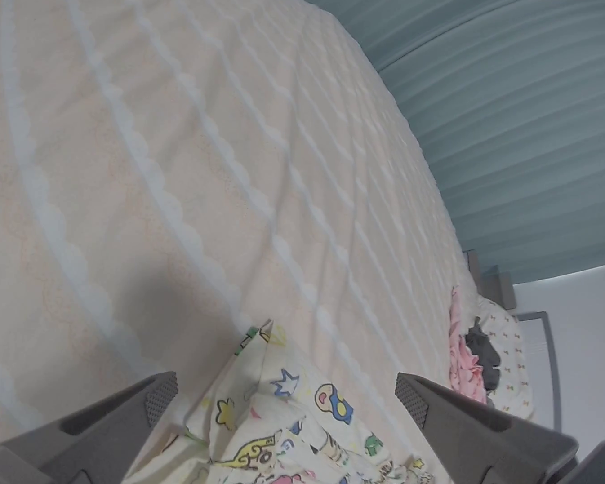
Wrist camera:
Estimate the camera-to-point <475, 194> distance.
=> 48.1 in.
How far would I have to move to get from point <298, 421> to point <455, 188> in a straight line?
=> They're about 59.9 in apart.
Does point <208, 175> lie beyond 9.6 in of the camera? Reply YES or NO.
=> NO
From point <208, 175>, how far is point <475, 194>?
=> About 60.8 in.
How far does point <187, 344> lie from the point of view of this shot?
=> About 5.4 in.
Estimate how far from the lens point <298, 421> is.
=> The camera is 5.4 in from point <298, 421>.
